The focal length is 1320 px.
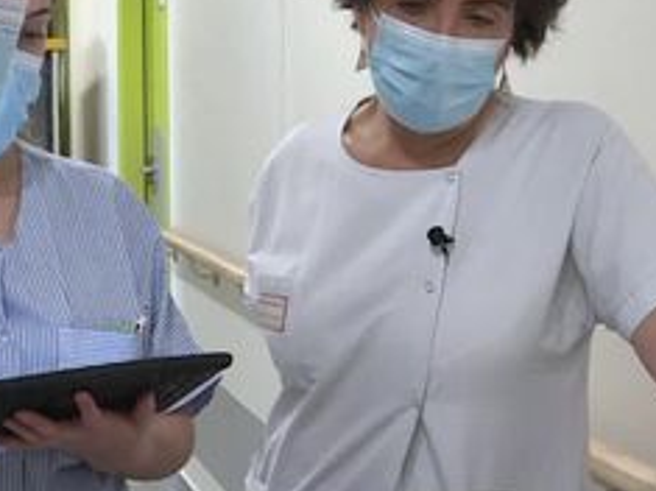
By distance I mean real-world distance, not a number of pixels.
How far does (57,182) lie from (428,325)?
0.52 metres

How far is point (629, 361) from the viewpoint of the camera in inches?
82.5

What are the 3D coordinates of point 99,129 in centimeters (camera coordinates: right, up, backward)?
(-124, 63, -717)

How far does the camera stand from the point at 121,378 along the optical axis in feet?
4.44

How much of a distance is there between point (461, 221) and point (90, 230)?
1.60ft

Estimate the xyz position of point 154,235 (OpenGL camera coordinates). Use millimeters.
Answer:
(-238, 13, -1810)

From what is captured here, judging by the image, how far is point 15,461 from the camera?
1576 mm

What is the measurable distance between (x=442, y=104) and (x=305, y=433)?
48 centimetres

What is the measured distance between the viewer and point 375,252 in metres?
1.78

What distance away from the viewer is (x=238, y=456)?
178 inches

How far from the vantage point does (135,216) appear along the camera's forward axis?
1.80 metres

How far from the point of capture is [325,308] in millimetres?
1785

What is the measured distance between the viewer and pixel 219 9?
463 centimetres

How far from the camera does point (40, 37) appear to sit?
1.63 m

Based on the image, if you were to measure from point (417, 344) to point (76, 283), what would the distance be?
1.46ft

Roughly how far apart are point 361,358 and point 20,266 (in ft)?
1.50

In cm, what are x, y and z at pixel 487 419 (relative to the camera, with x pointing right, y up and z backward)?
(20, -22, -169)

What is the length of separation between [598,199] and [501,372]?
0.82ft
